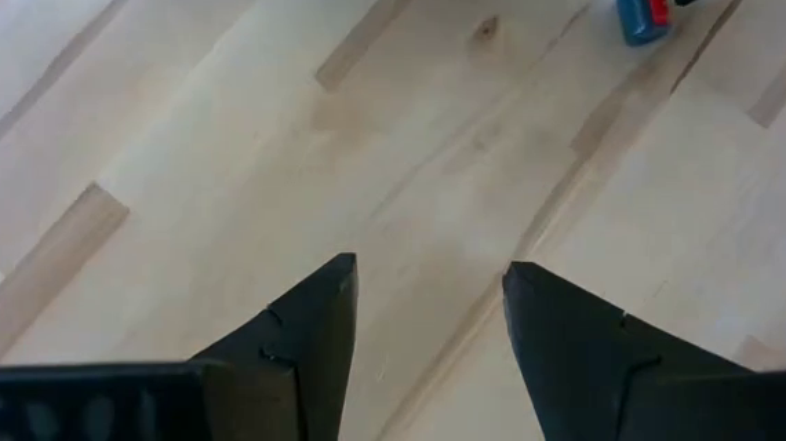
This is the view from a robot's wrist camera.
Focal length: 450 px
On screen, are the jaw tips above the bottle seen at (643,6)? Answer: no
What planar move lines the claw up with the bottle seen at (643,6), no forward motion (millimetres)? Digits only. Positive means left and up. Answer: -96, 68
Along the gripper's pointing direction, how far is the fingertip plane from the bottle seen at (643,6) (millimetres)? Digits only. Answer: 109
